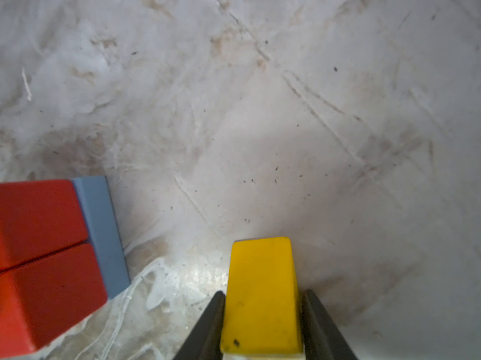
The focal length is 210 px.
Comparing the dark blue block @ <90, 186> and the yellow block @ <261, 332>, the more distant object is the dark blue block.
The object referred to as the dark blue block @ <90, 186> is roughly 0.060 m long.
